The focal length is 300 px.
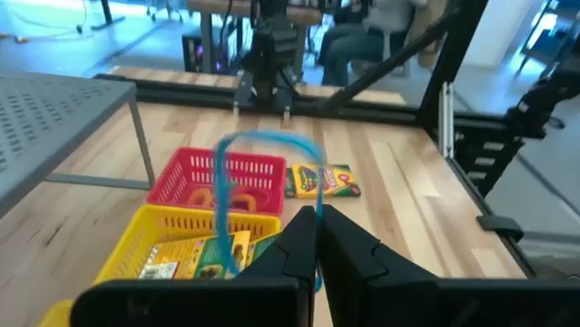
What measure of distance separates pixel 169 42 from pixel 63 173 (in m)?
3.578

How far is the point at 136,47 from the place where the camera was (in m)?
3.288

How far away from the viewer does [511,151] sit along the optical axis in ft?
2.216

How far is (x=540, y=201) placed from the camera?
6.113ft

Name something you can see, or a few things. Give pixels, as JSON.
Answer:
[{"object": "thin blue band", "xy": [258, 145]}]

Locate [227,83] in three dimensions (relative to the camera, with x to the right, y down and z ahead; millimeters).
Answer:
(-159, -203, 757)

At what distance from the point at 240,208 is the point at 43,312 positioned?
216 mm

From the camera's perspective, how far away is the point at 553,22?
3.522 m

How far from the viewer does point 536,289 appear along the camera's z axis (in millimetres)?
34

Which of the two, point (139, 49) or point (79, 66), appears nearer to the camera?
point (79, 66)

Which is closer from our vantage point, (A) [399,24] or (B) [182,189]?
(B) [182,189]

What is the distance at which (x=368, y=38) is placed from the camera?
2.053 metres

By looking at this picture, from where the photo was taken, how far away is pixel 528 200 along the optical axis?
6.106 ft

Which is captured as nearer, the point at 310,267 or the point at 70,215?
the point at 310,267

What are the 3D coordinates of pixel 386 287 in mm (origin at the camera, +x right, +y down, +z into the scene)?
(17, 21, 50)

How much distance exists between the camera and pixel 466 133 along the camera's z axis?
662 millimetres

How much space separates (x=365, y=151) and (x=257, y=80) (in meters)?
0.263

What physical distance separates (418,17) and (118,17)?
4.016 m
